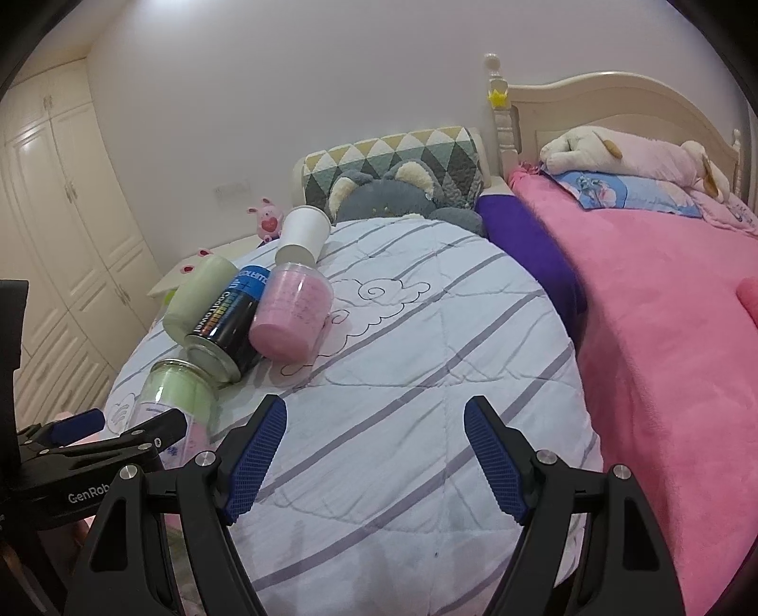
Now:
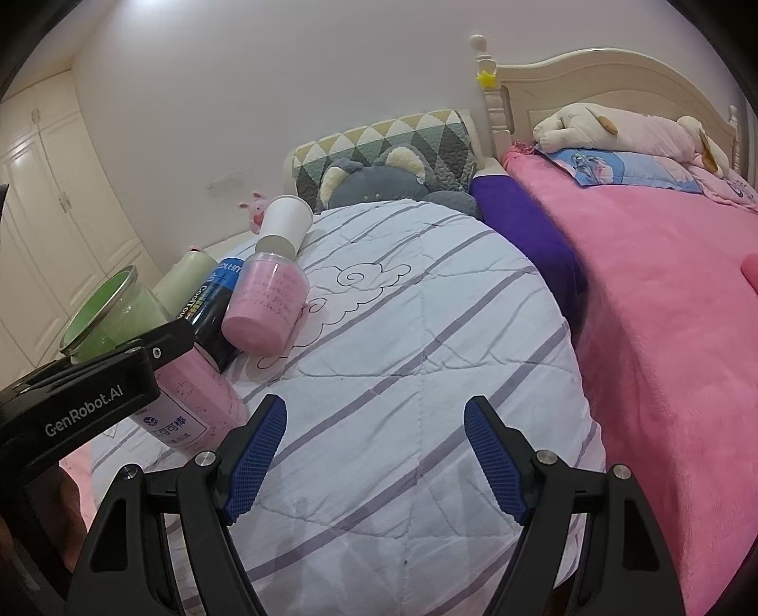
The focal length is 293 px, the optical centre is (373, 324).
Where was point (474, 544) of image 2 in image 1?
[496, 536]
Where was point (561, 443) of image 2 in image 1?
[565, 450]
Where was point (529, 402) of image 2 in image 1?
[541, 412]
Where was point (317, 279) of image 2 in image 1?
[338, 291]
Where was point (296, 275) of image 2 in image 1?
[323, 287]
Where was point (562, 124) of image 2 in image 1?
[568, 147]
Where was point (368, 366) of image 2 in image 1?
[394, 377]
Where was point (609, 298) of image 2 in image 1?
[607, 319]
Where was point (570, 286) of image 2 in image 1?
[570, 306]
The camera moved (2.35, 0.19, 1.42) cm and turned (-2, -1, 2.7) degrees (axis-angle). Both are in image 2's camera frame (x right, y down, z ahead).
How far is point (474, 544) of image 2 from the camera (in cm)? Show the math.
Same point in image 1: (496, 536)
Lens distortion: too large to triangulate
Depth ~ 9.6 cm
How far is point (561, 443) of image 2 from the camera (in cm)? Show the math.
Same point in image 1: (565, 450)
Lens distortion: too large to triangulate
Depth ~ 12.4 cm
